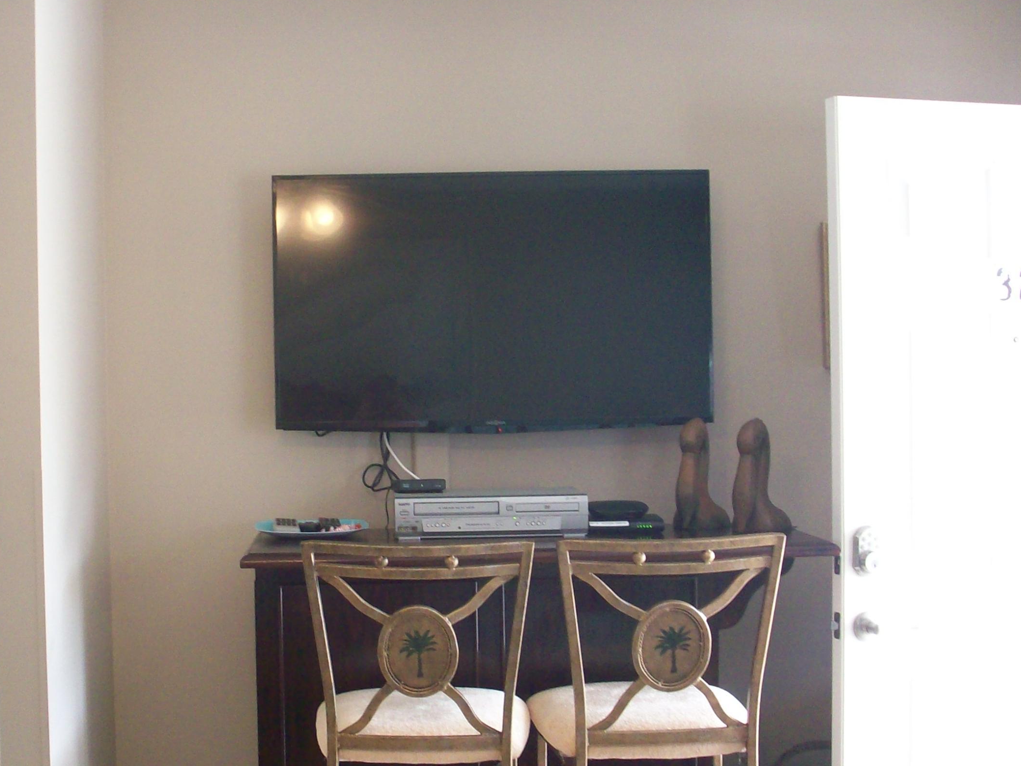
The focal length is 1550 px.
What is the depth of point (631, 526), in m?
3.639
